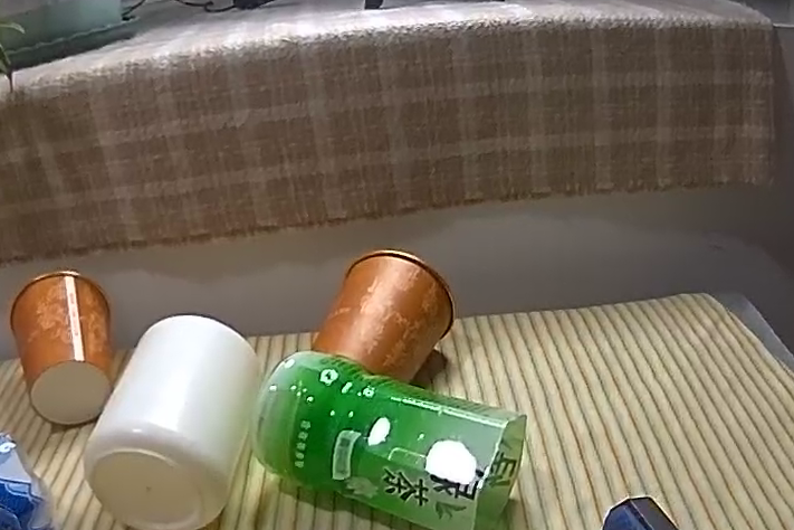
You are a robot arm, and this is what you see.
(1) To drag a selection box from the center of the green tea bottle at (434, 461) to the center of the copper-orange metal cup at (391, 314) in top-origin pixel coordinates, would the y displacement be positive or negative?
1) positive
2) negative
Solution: 2
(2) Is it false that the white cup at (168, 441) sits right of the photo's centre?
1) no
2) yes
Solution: 2
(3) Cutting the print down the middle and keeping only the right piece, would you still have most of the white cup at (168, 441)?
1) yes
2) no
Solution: 2
